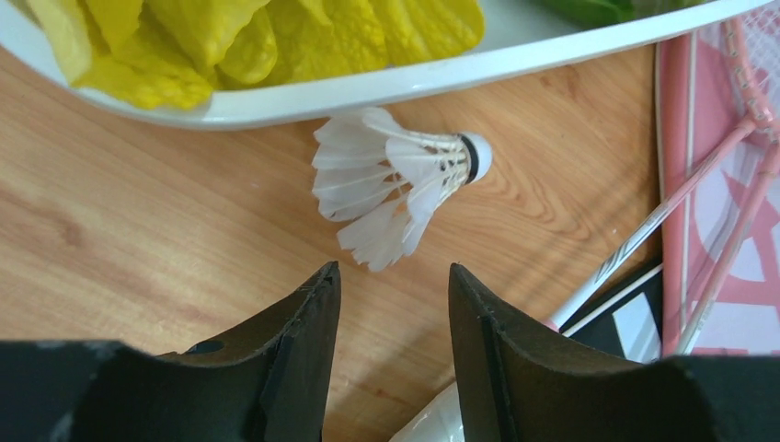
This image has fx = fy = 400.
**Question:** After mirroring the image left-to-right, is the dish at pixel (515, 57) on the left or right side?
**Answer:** Left.

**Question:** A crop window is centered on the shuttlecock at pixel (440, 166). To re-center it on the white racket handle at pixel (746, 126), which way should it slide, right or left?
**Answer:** Right.

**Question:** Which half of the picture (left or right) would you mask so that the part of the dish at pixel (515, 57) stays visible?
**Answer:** Left.

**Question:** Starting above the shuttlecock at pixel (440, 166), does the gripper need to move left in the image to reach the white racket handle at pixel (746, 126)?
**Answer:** No.

